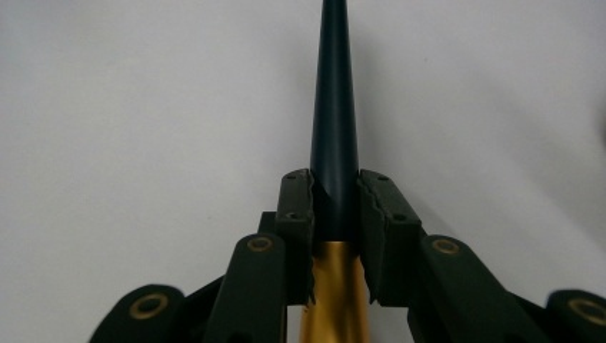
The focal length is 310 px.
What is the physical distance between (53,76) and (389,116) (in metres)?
0.172

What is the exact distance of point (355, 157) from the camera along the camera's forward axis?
0.092 metres

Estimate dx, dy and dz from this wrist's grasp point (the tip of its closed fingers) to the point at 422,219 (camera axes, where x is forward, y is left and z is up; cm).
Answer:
(1.6, -4.1, -1.3)

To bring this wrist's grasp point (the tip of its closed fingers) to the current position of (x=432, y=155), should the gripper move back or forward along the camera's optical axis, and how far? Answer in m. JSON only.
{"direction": "forward", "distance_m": 0.022}

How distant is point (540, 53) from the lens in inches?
5.57

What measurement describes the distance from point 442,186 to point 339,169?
64 millimetres

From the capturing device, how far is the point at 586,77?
138mm

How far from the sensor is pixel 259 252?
0.204 ft

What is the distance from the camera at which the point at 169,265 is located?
133 mm

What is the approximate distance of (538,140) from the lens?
0.132m

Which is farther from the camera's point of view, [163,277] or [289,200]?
[163,277]

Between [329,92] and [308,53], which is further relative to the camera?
[308,53]

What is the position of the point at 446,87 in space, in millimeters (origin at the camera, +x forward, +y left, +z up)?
(141, -66, 38)

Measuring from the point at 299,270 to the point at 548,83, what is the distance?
5.66 inches

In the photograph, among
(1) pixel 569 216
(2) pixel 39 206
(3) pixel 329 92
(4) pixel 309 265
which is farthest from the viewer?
(2) pixel 39 206

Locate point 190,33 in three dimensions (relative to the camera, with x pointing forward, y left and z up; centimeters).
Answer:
(15.9, 5.7, 7.1)

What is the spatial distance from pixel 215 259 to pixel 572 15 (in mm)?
198

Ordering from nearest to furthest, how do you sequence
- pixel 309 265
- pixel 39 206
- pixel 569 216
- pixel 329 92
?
1. pixel 309 265
2. pixel 329 92
3. pixel 569 216
4. pixel 39 206

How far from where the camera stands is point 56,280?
13.6 centimetres

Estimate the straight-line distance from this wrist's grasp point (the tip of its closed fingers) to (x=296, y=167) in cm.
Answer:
2.9

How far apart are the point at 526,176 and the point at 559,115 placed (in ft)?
0.107

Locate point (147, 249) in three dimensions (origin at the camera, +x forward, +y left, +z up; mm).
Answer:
(135, 68, -34)

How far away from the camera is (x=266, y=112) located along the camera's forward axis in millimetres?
145

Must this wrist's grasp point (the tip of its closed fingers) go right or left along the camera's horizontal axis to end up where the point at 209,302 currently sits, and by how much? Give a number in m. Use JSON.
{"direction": "left", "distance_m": 0.028}

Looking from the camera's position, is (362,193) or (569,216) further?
(569,216)

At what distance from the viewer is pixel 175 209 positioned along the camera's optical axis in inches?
5.44

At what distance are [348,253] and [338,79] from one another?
0.174 ft
